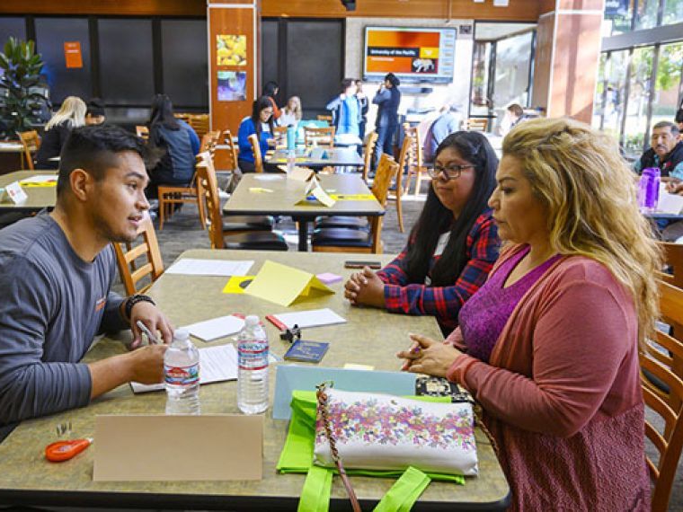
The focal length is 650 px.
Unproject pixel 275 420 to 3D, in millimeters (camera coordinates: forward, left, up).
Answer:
(1318, 134, -335)

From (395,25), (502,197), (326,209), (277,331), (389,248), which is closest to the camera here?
(502,197)

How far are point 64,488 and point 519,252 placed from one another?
1.15 m

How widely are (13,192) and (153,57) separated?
7.94 meters

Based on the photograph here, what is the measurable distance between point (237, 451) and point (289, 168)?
13.5 feet

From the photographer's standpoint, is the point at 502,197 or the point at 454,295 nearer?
the point at 502,197

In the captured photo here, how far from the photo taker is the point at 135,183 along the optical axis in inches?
62.4

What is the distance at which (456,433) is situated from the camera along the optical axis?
116 cm

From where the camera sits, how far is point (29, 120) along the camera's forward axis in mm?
7705

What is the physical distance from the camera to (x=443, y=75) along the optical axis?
37.0 feet

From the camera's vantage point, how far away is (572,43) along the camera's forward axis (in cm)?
1063

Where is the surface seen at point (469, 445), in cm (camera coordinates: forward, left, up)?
(115, -22, -33)

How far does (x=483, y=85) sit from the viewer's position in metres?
13.1

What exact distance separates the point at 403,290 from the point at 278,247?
213cm

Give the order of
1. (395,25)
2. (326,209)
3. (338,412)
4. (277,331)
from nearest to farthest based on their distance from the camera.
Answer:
(338,412) < (277,331) < (326,209) < (395,25)

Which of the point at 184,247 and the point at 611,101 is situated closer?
the point at 184,247

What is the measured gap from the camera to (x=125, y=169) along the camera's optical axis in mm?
1550

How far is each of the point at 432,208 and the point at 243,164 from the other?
486 cm

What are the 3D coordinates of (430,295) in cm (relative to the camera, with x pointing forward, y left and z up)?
(199, -27, -12)

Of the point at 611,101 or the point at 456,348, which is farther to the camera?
the point at 611,101

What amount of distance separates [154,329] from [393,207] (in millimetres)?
6309

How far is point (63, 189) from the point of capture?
154cm

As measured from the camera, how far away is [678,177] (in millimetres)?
4804
